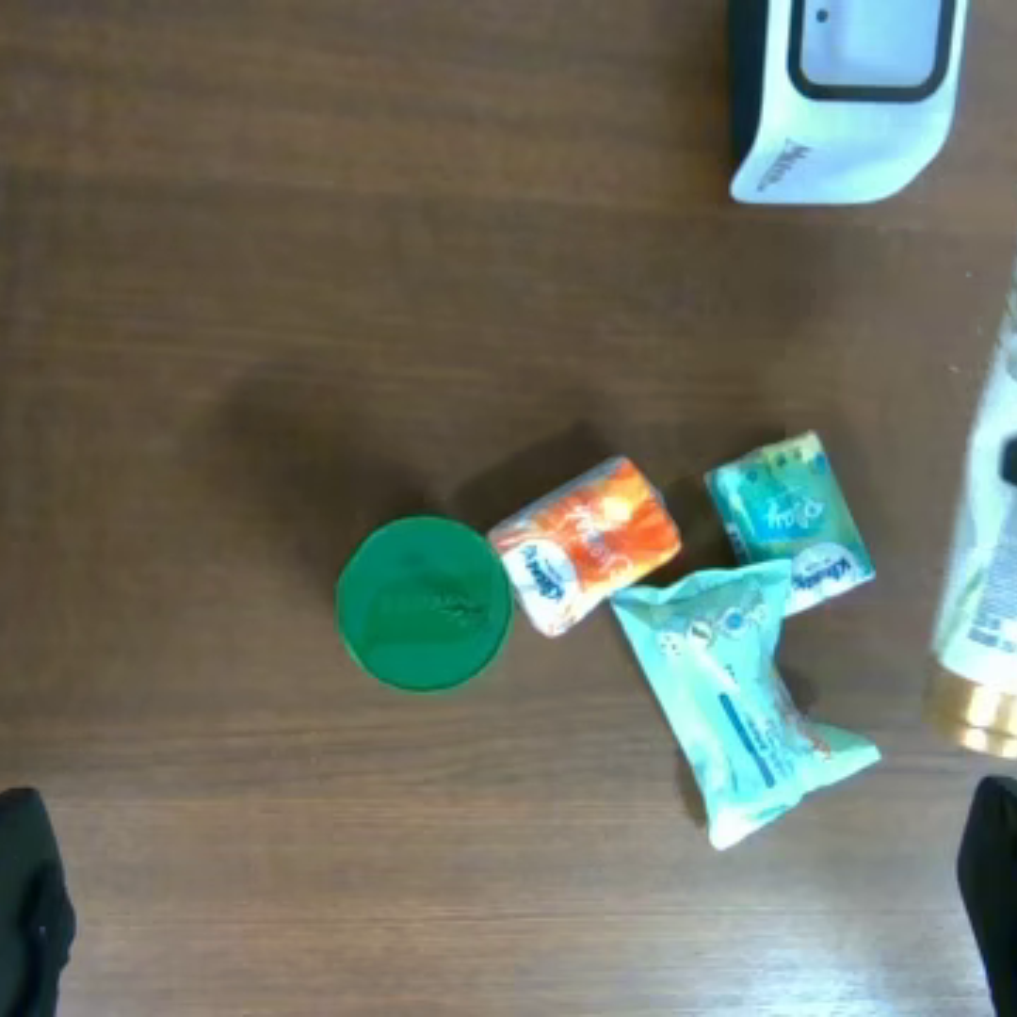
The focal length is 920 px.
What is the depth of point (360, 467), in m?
0.422
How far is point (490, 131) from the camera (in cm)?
43.7
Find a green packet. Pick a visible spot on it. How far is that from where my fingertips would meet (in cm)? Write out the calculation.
Where the fingertips would meet: at (510, 835), depth ~ 9.5 cm
Green packet: at (775, 490), depth ~ 41.8 cm
Ahead = object depth - fingertip depth = 41.8 - 9.5 = 32.3 cm
Right of the fingertips ~ 11.7 cm
Down from the fingertips ~ -4.3 cm
Total distance = sqrt(ahead**2 + right**2 + down**2) = sqrt(32.3**2 + 11.7**2 + (-4.3)**2) = 34.6 cm
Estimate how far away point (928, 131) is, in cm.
40.4
